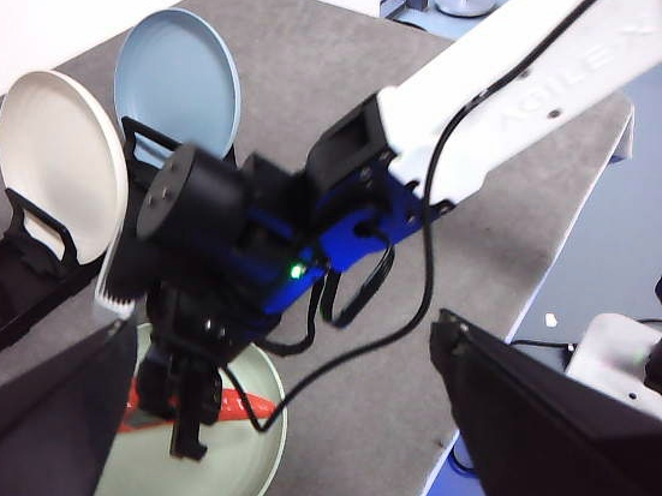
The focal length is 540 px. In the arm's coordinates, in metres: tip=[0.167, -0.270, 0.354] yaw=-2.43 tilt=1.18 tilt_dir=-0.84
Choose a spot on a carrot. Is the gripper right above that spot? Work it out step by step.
Carrot: at (234, 406)
Where the gripper would land: below the picture
Gap right in the picture ≈ -0.056 m
Gap up in the picture ≈ 0.151 m
Picture right, in the arm's axes = (cos(yaw), sin(yaw)) = (cos(-2.43), sin(-2.43)) = (-0.757, -0.653)
Picture up, in the arm's axes = (-sin(yaw), cos(yaw)) = (0.653, -0.757)
Move = gap right · picture right + gap up · picture up = -0.056 · (-0.757, -0.653) + 0.151 · (0.653, -0.757) = (0.141, -0.078) m
Target = tip + move = (0.167, -0.270) + (0.141, -0.078) = (0.308, -0.348) m
Distance to move = √(0.141² + (-0.078)²) = 0.161 m
Lined up (within 0.02 m)? 0.161 ≥ 0.02, so no
